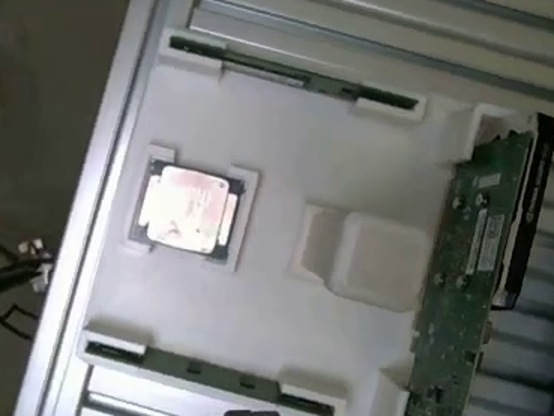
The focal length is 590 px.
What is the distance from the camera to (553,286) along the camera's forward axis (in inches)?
13.92

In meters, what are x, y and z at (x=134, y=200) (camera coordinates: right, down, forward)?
(-0.077, -0.004, 0.314)

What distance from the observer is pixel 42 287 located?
2.552ft

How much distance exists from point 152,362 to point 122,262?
0.190 ft

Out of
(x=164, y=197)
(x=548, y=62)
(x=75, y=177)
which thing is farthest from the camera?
(x=75, y=177)

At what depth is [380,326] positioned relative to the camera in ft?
1.10

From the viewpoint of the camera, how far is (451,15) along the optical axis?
35.3 cm

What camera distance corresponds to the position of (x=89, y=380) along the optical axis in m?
0.33

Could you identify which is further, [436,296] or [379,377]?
[379,377]

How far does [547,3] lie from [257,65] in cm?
17.6

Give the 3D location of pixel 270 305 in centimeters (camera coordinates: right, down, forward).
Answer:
(-0.4, 5.4, 33.0)

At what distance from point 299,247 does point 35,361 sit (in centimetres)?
16.4

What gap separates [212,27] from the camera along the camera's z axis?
33.9 cm

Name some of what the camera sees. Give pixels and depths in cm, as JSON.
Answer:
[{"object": "green expansion card", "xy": [467, 281], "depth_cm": 28.6}, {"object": "square silver processor chip", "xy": [188, 208], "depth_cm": 31.4}, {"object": "white holder", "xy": [361, 162], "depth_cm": 33.7}]

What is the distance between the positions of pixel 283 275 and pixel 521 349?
0.14 metres

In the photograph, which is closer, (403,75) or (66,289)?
(66,289)

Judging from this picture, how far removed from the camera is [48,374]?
0.33 m

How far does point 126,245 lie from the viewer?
32.1 centimetres
